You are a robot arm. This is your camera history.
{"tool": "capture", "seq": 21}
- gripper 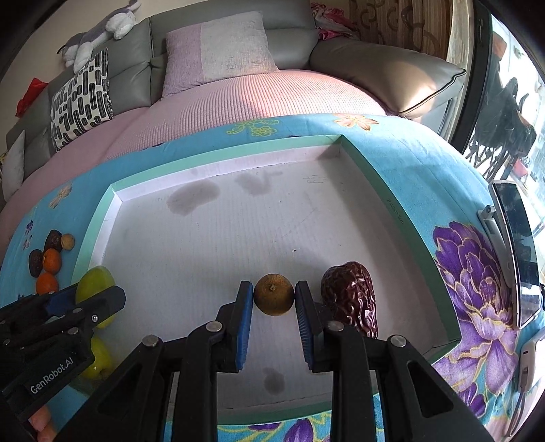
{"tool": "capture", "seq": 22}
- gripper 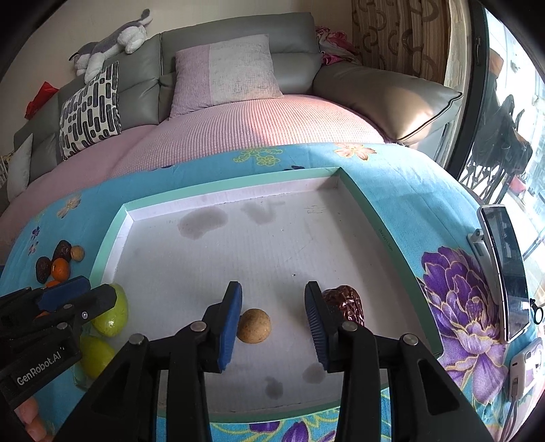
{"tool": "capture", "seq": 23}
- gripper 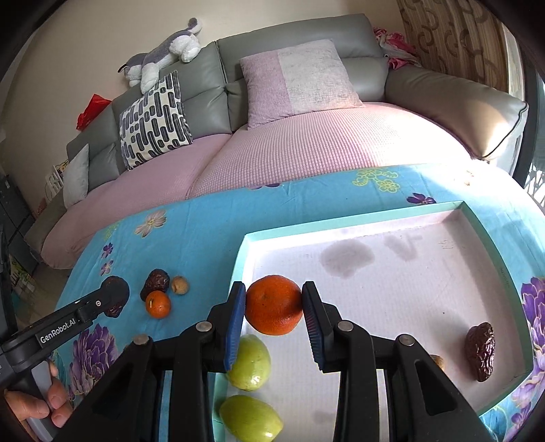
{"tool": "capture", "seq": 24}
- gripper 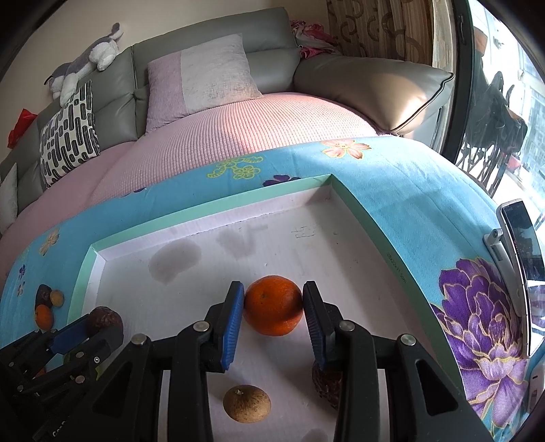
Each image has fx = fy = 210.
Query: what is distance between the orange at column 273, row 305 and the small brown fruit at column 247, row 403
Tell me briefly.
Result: About 2.4 inches apart.
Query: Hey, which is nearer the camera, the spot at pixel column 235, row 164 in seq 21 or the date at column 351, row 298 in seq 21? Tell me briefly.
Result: It looks like the date at column 351, row 298 in seq 21 is nearer.
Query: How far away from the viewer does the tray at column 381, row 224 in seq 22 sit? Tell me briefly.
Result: Somewhere near 7.0 inches.
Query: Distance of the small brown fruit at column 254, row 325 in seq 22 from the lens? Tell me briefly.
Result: Somewhere near 5.1 inches.
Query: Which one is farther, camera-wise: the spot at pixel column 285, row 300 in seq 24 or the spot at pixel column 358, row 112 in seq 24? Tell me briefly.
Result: The spot at pixel column 358, row 112 in seq 24 is the more distant one.
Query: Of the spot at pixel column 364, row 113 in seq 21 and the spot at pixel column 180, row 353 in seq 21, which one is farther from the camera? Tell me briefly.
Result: The spot at pixel column 364, row 113 in seq 21 is the more distant one.
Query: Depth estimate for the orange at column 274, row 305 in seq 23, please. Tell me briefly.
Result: Estimated at 4.3 inches.
